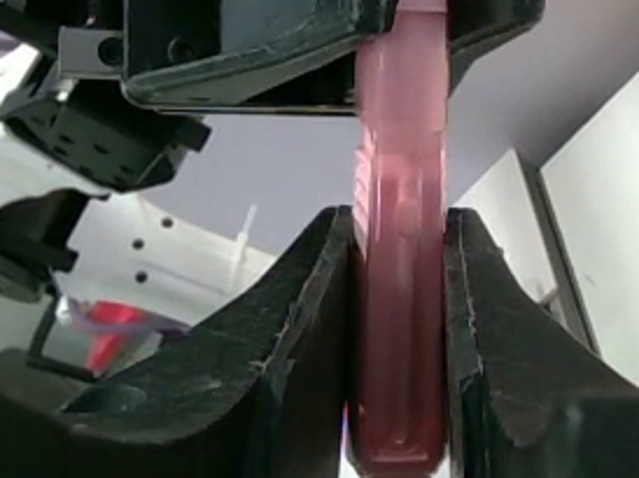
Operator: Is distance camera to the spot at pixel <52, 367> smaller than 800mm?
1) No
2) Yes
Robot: 1)
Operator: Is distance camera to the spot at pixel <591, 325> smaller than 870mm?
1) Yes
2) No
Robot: 1)
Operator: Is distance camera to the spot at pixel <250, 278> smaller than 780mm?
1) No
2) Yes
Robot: 2)
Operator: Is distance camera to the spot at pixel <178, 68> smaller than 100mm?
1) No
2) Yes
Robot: 1)
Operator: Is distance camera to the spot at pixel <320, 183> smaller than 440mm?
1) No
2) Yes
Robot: 1)
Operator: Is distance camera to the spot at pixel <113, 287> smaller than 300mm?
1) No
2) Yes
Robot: 1)
